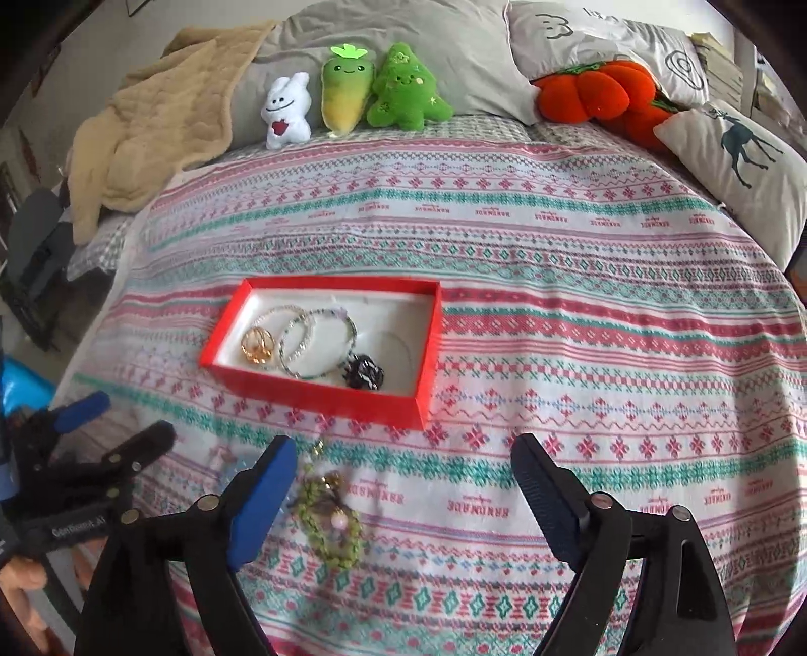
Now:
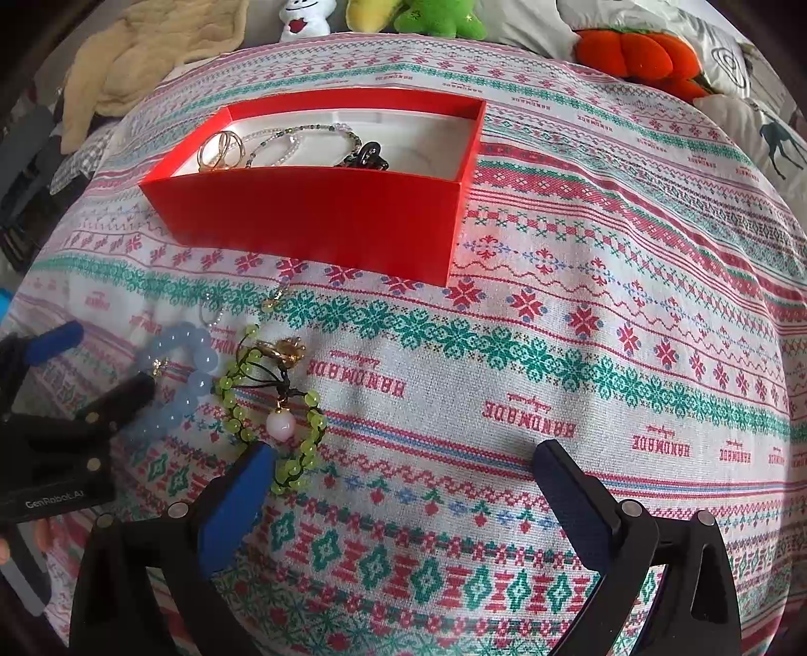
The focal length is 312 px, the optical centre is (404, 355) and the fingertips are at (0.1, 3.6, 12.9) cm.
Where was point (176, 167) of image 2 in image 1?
[221, 342]
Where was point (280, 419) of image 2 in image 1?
[338, 517]
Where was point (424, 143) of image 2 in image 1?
[400, 325]
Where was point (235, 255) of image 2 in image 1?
[283, 409]
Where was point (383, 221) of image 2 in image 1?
[379, 407]
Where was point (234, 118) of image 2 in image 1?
[254, 288]
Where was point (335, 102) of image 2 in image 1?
[331, 286]
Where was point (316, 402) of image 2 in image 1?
[354, 508]
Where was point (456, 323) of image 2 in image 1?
[430, 457]
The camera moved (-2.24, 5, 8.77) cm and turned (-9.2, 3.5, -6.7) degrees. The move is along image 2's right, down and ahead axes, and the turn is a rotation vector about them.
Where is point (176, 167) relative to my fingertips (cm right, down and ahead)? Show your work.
Match in image 1: (221, 342)
Lens distortion: too large to triangulate
Depth by eye ≈ 12.7 cm
Right of the camera ≈ -14.2 cm
Down from the camera ≈ -11.6 cm
Offset = (right, down, depth) − fingertips = (-14.2, -11.6, 12.7) − (0.1, 3.6, 12.9) = (-14.3, -15.2, -0.2) cm
Between the fingers? no
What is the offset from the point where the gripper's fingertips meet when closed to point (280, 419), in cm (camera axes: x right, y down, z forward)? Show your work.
Match in image 1: (338, 517)
Lens distortion: too large to triangulate
Depth by eye ≈ 11.2 cm
Right of the camera ≈ -4.8 cm
Down from the camera ≈ 2.5 cm
Offset = (right, down, depth) − fingertips = (-4.8, 2.5, 11.2) − (0.1, 3.6, 12.9) = (-4.9, -1.1, -1.7) cm
Between the fingers? maybe
